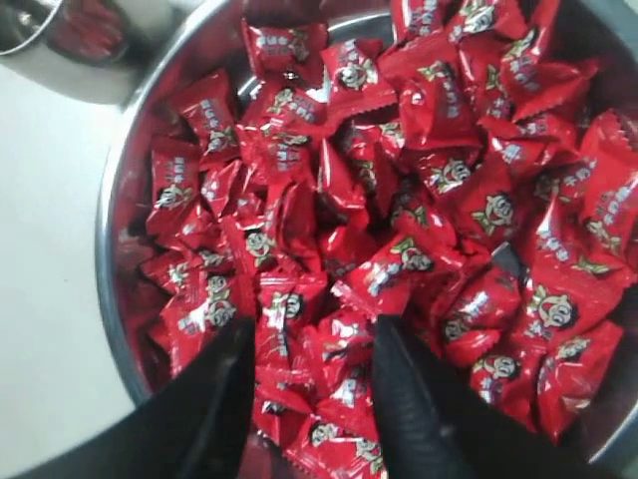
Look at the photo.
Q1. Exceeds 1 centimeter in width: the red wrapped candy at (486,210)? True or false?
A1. True.

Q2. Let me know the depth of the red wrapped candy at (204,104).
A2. ~23.0 centimeters.

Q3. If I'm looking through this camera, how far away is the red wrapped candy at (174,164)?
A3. ~23.2 centimeters.

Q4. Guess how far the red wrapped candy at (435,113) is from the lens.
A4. ~17.9 centimeters.

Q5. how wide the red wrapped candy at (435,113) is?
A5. ~2.3 centimeters.

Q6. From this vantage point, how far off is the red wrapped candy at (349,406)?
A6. ~19.2 centimeters.

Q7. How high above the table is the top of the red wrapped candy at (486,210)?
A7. ~1.6 centimeters.

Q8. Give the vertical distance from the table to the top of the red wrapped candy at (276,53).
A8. ~1.7 centimeters.

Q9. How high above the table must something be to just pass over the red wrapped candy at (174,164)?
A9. ~2.0 centimeters.

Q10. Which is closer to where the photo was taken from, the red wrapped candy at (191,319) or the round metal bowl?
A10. The round metal bowl.

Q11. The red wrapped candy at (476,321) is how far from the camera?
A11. ~18.1 centimeters.

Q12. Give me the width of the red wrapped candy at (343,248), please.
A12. ~2.0 centimeters.

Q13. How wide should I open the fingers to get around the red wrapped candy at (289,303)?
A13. ~2.4 centimeters.

